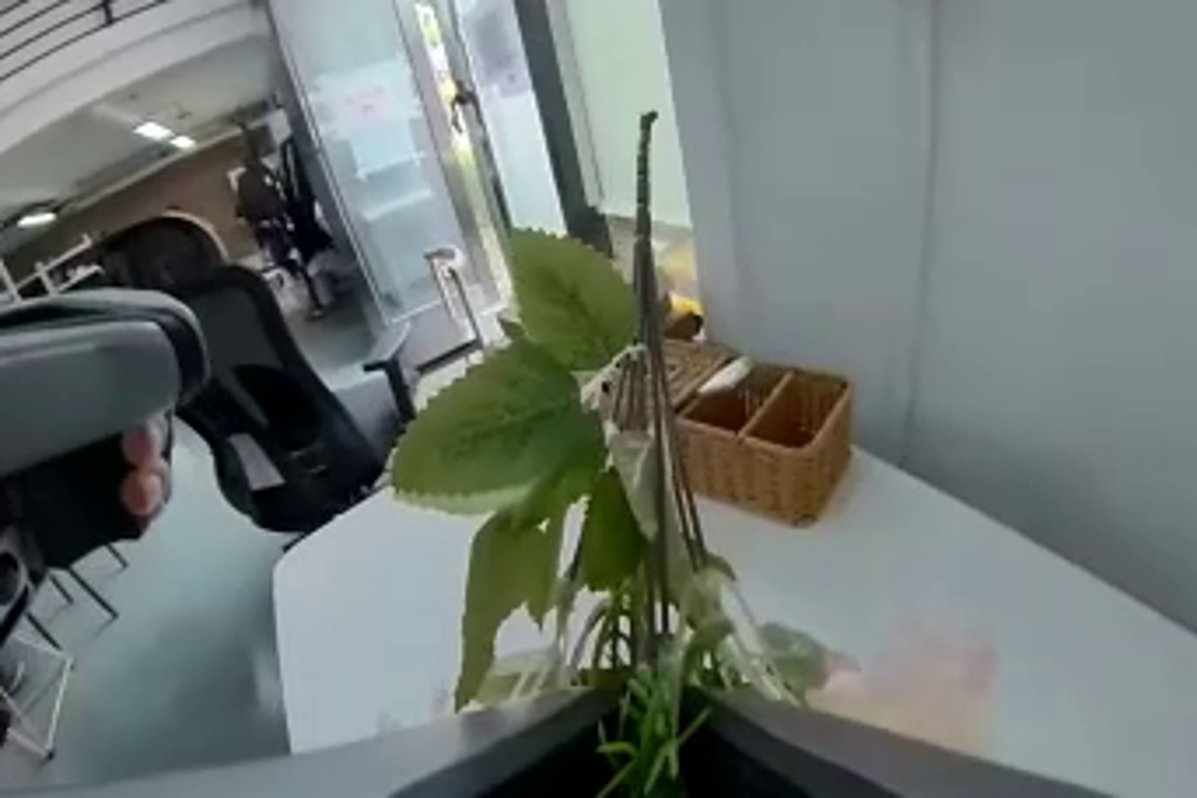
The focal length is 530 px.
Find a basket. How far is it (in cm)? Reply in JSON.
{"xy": [761, 446], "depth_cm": 44.6}
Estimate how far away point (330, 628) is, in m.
0.443
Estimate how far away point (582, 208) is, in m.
1.663
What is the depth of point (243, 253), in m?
4.053
